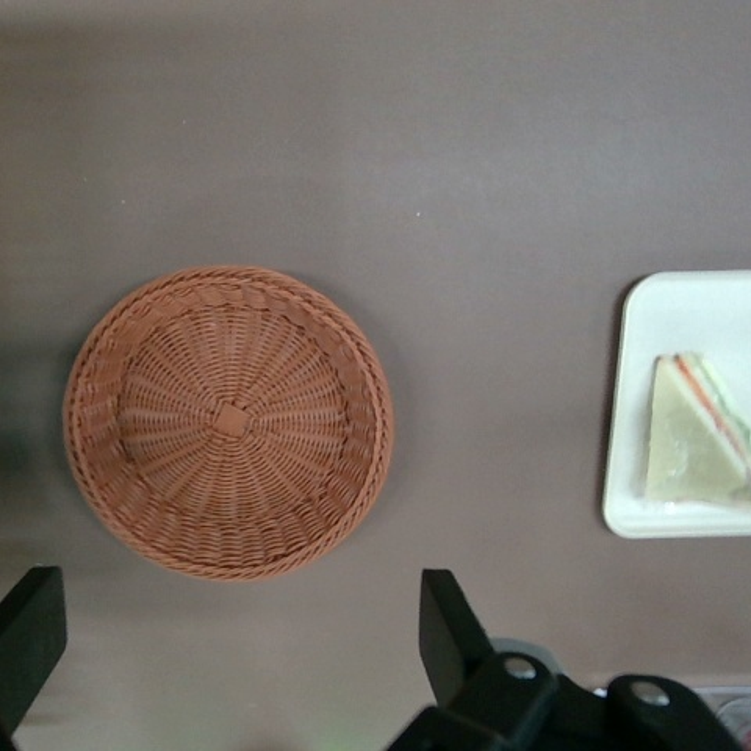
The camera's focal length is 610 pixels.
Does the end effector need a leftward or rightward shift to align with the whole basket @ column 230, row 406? left
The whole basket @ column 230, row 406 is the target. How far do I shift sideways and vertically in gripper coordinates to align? Left 43 mm / down 37 mm.
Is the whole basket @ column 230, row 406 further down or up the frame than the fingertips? Up.
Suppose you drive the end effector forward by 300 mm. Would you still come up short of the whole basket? Yes.
